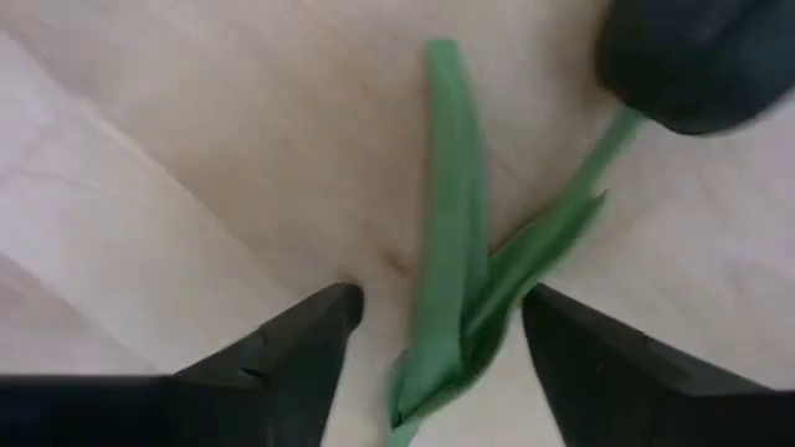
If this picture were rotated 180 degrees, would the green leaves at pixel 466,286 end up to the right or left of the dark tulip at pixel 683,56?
right
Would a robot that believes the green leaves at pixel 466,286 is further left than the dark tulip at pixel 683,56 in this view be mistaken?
no
